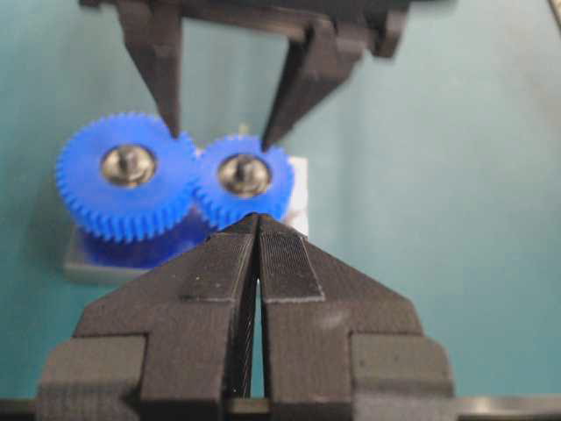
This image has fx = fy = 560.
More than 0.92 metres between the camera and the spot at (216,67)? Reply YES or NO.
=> NO
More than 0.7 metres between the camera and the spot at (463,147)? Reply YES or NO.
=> NO
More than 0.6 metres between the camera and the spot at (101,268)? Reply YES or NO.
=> NO
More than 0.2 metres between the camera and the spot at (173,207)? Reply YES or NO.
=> YES
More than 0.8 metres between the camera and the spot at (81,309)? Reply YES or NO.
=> NO
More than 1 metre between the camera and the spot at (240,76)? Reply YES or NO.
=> NO
